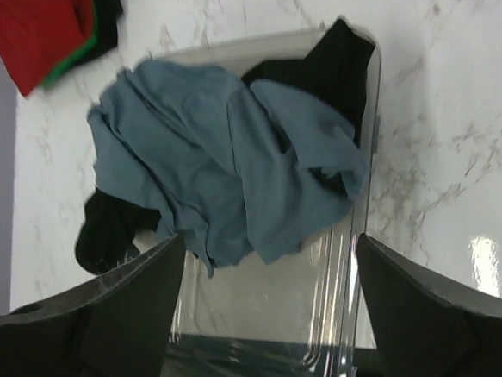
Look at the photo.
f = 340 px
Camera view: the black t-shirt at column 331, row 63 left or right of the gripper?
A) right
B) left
A
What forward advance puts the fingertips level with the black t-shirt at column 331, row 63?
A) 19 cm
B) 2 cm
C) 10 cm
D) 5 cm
A
